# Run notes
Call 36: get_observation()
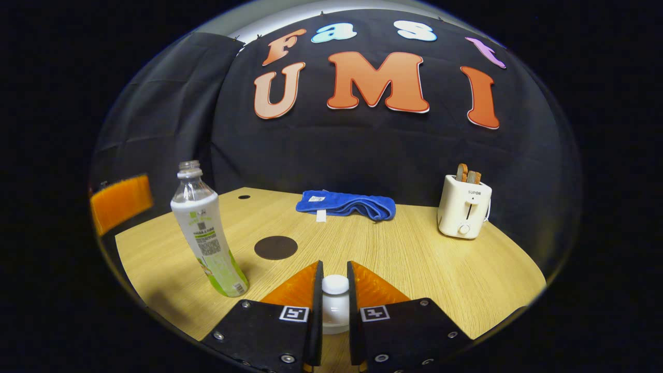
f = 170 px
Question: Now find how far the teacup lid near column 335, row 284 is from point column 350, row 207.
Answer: 42 cm.

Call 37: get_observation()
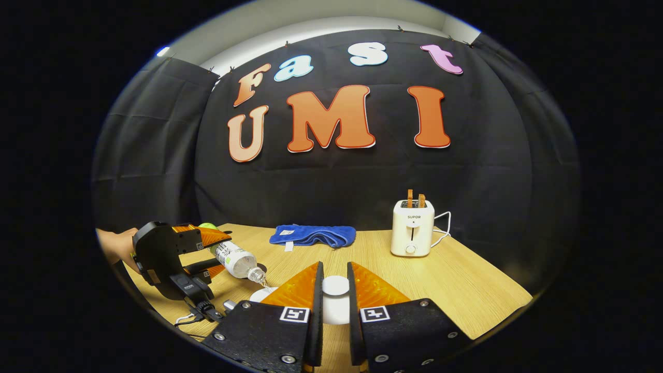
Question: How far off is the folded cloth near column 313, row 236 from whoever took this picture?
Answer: 59 cm.

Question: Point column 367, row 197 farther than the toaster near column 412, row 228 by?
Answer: 25 cm.

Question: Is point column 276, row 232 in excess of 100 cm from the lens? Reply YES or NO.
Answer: NO.

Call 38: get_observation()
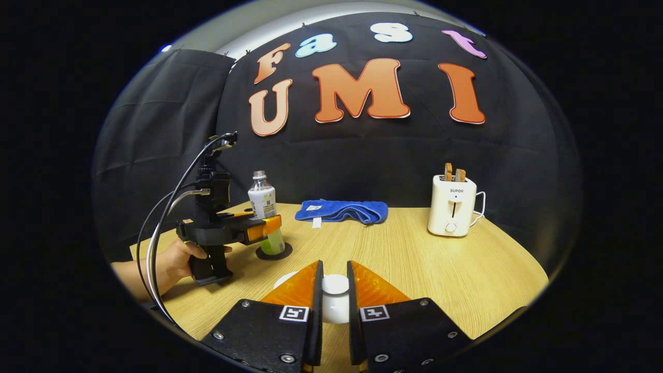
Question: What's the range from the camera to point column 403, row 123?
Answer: 50 cm.

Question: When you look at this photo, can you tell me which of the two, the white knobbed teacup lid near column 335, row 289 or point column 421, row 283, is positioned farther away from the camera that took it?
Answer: Point column 421, row 283.

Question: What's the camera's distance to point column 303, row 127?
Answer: 66 cm.

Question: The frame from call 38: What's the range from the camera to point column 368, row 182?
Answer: 62 cm.

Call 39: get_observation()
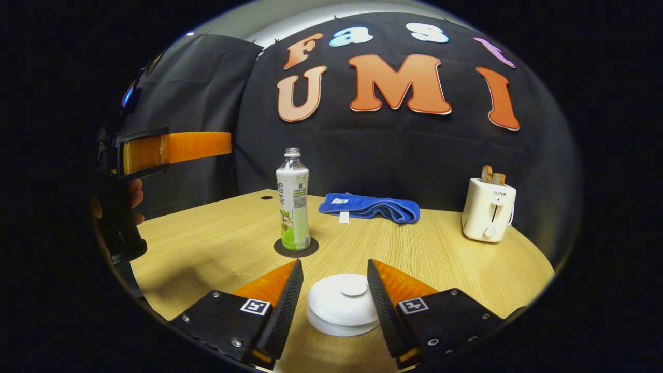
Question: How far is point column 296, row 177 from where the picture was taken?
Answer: 26 cm.

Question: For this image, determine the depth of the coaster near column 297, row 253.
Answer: 30 cm.

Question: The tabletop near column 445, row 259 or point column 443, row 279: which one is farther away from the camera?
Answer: The tabletop near column 445, row 259.

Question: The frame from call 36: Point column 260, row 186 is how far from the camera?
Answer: 77 cm.

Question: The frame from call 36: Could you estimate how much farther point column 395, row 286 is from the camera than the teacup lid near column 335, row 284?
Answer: 10 cm.

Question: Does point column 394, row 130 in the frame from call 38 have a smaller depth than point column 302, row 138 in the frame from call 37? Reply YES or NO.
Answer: YES.

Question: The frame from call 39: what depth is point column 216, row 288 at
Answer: 16 cm.

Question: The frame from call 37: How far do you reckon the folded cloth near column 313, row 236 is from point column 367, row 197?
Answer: 27 cm.

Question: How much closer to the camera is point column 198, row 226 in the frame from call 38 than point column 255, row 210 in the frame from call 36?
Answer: 35 cm.

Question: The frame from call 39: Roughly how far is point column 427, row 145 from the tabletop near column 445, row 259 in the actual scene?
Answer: 41 cm.

